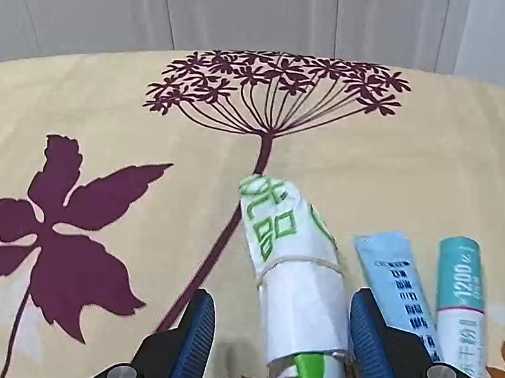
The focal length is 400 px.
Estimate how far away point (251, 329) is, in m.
0.14
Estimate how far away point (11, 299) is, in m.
0.14
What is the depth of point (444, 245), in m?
0.15
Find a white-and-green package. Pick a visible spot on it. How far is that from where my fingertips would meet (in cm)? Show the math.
Where the fingertips would meet: pixel (287, 310), depth ~ 12.9 cm
White-and-green package: pixel (305, 322), depth ~ 11.1 cm
Forward = object depth - fingertip depth = 11.1 - 12.9 = -1.8 cm
Right of the fingertips ~ 0.5 cm
Down from the fingertips ~ -0.2 cm
Distance = sqrt(forward**2 + right**2 + down**2) = sqrt((-1.8)**2 + 0.5**2 + (-0.2)**2) = 1.9 cm
